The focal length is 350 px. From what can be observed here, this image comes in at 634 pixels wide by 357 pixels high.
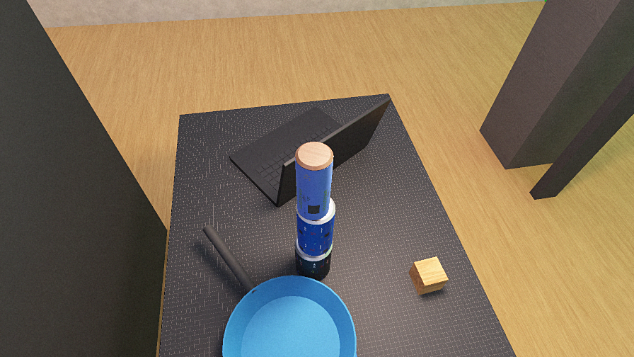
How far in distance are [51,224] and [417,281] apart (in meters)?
0.786

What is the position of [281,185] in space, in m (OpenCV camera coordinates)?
(-0.077, 0.014, 0.758)

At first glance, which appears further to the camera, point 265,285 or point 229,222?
point 229,222

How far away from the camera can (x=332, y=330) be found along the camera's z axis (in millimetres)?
686

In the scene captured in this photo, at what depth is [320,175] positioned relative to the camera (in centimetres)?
48.1

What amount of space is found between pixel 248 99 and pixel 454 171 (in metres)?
1.234

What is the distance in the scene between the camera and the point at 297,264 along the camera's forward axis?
0.718 metres

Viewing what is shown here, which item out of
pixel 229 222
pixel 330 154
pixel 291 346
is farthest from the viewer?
pixel 229 222

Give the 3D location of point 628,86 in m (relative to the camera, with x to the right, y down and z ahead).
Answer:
(1.049, -0.311, 1.188)

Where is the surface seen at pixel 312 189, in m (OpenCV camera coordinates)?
(-0.007, 0.016, 0.504)

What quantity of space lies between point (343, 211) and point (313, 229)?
28.6 cm

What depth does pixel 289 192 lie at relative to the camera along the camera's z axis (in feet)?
2.722

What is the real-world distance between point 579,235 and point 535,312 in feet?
1.546

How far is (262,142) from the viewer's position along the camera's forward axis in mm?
985

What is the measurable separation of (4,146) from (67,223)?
23.1cm

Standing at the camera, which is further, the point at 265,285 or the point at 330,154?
the point at 265,285

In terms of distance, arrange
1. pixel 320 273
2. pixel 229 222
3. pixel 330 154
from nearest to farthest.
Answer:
1. pixel 330 154
2. pixel 320 273
3. pixel 229 222

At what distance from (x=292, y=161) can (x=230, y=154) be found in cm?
33.8

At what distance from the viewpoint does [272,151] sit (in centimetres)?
96.6

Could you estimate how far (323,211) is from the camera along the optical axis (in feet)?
1.829

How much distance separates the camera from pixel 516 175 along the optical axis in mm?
1784

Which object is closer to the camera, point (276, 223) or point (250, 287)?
point (250, 287)

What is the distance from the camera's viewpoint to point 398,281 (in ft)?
2.475
